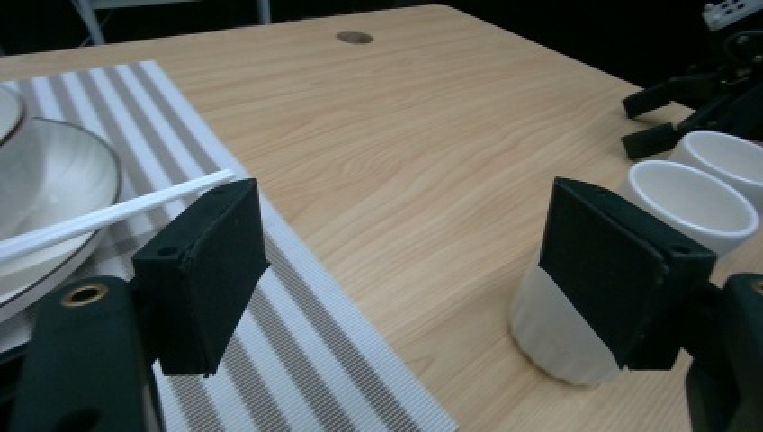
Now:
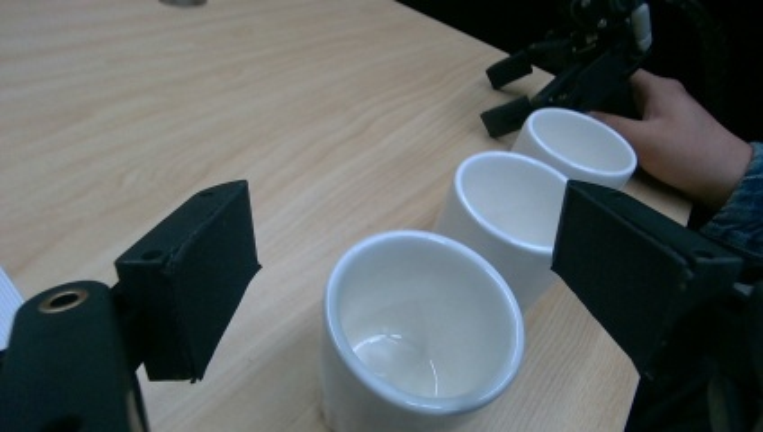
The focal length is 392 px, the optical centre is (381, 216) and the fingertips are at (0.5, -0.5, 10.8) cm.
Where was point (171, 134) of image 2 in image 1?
[368, 138]
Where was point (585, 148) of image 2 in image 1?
[744, 164]
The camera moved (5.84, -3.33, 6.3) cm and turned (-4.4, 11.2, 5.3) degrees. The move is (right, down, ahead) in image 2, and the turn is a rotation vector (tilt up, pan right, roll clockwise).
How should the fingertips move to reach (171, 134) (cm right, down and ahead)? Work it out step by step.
Match in image 1: (368, 138)
Lens distortion: small
Without the rotation = (368, 138) rotated by (4.4, -11.2, -5.3) degrees = (280, 109)
Shift in x = 280 - 171 = 109 px
Pixels from centre = 280 - 381 = -101 px
Depth = (focal length · move right - pixels from centre · move ahead) / shift = (392 · 5.84 - (-101) · 6.3) / 109 = (2289.28 - (-636.3)) / 109 = 2925.58 / 109 = 26.8 cm
Right of the camera = (x - centre x) · depth / focal length = (171 - 381) · 26.8 / 392 = -14.4 cm
Down from the camera = (y - centre y) · depth / focal length = (134 - 216) · 26.8 / 392 = -5.6 cm
Offset = (right, down, depth) - fingertips = (-14.4, -5.6, 26.8) - (0.5, -0.5, 10.8) = (-14.9, -5.1, 16.0) cm
Between the fingers? no
